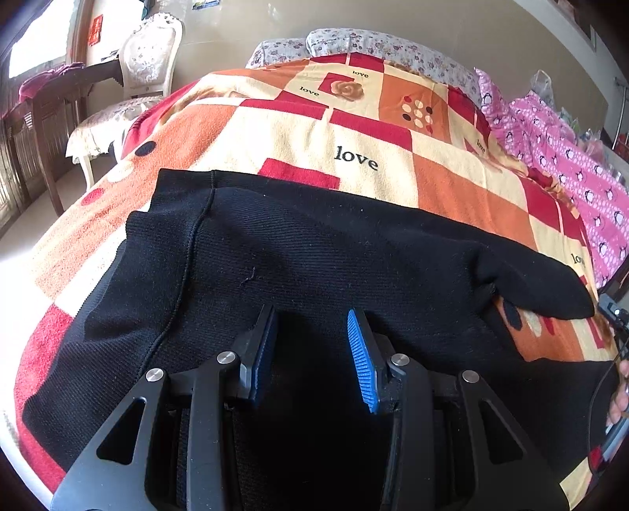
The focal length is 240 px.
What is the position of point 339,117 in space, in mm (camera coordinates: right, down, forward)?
(41, -199, 305)

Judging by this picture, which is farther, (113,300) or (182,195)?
(182,195)

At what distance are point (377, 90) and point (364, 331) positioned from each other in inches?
31.02

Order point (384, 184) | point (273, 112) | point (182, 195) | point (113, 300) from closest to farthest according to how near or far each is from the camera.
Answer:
1. point (113, 300)
2. point (182, 195)
3. point (384, 184)
4. point (273, 112)

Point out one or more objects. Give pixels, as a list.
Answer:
- white chair (134,90)
- dark wooden table (51,102)

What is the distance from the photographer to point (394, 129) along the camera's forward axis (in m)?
0.312

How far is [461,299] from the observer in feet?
0.426

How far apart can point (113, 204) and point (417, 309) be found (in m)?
0.271

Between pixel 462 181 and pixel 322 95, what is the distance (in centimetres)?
46.3

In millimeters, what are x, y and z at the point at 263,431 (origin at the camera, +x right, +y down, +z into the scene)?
(-21, 77, 84)

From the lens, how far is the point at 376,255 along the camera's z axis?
138 millimetres

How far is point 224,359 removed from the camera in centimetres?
7.6

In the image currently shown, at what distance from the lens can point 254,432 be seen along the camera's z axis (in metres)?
0.083

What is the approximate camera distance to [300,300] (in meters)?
0.125

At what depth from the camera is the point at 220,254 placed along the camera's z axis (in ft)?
0.411

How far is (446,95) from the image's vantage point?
65.1cm

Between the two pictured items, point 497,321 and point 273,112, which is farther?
point 273,112

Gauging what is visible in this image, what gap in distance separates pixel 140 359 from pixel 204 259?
0.065 m
